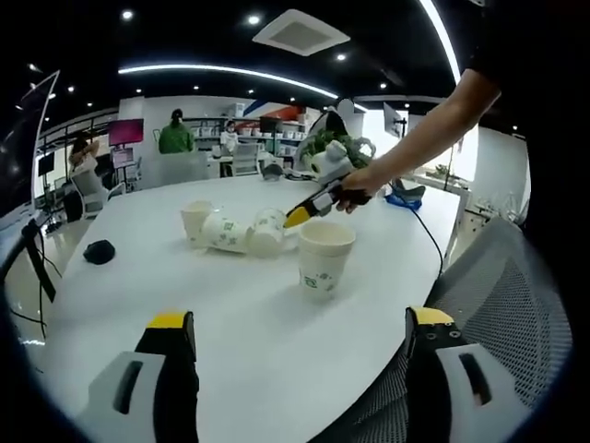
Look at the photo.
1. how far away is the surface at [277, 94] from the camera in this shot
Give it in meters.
5.187 meters
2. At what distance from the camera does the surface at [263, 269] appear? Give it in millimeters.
326 millimeters
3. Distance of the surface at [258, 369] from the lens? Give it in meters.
0.155 meters
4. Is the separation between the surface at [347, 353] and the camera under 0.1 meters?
no
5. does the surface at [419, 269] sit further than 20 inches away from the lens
no
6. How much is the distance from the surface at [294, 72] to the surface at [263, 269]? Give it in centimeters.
493.7 centimeters
